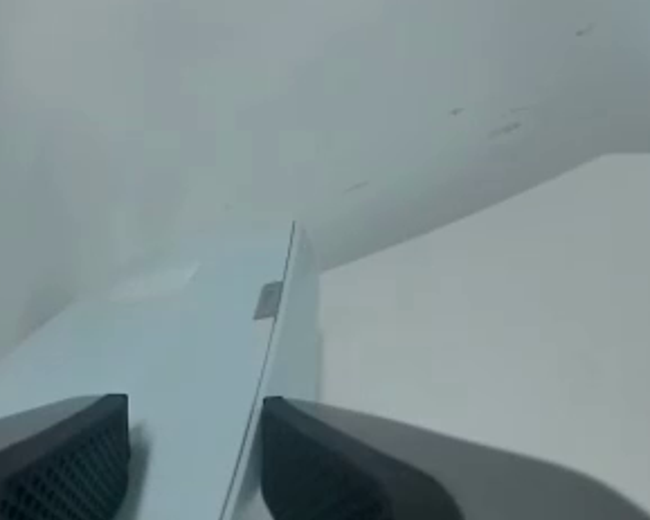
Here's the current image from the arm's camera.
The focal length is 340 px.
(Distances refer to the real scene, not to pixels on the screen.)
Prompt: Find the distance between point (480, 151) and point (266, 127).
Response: 466 mm.

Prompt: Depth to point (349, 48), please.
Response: 668 mm.

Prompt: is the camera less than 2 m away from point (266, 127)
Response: Yes.

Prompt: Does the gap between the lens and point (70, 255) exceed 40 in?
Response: No.

